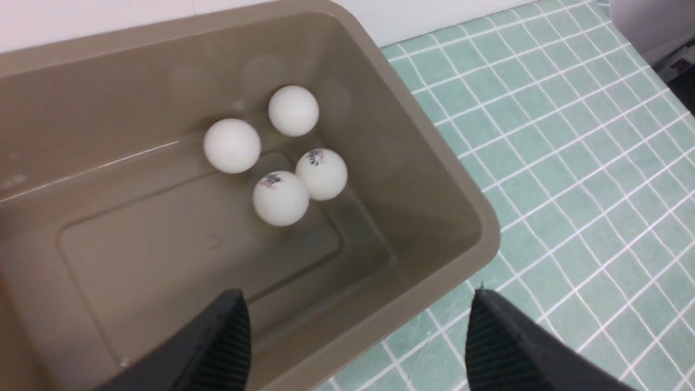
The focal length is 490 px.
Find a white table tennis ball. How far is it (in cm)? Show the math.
Position in the image: (322, 169)
Opposite edges: (309, 150), (337, 194)
Apparent size = √((337 − 309)² + (194 − 150)²) = 52 px
Physical size ≈ 3.9 cm
Depth = focal length × physical size ÷ apparent size = 490 × 3.9 ÷ 52 = 36.8 cm
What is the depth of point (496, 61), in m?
0.571
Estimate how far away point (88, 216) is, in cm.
32.2
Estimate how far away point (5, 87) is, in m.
0.253
